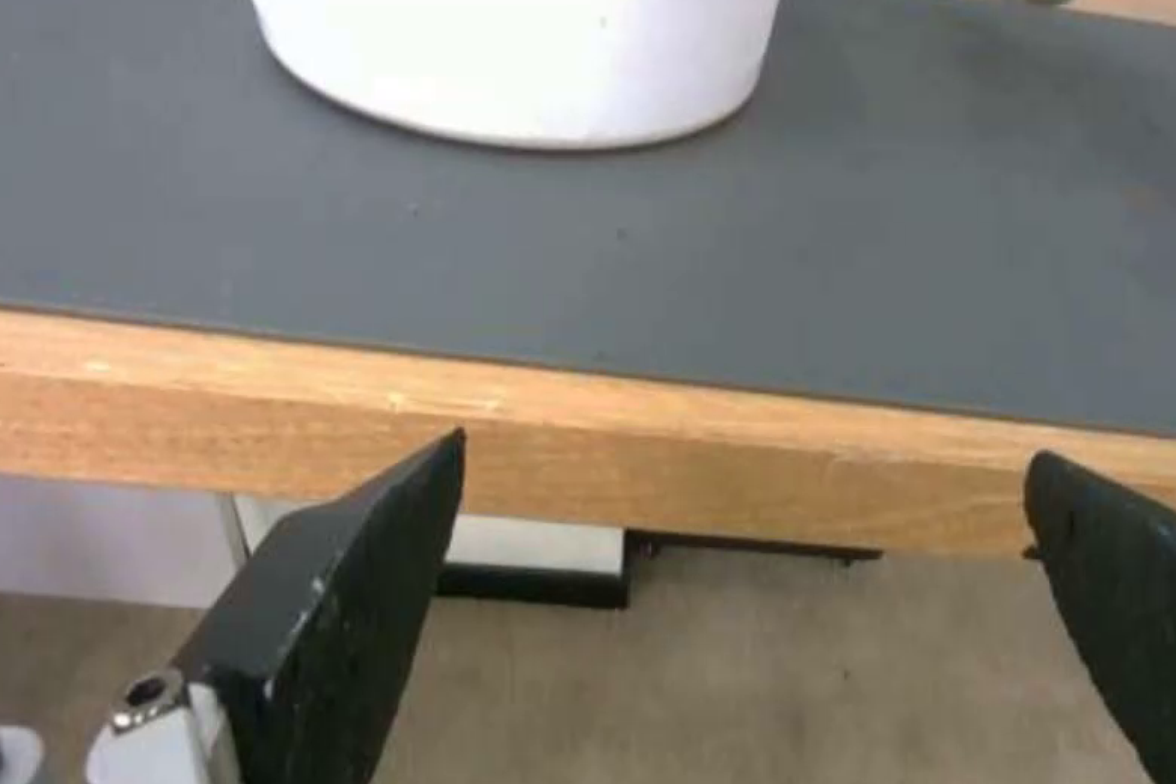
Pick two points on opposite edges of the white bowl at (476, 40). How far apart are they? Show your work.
Real size: about 16.3 cm
Opposite edges: (267, 40), (766, 40)
Size in pixels = 766 - 267 = 499 px
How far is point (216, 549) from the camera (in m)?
1.070
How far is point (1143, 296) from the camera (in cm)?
22.1
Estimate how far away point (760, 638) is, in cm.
113.4
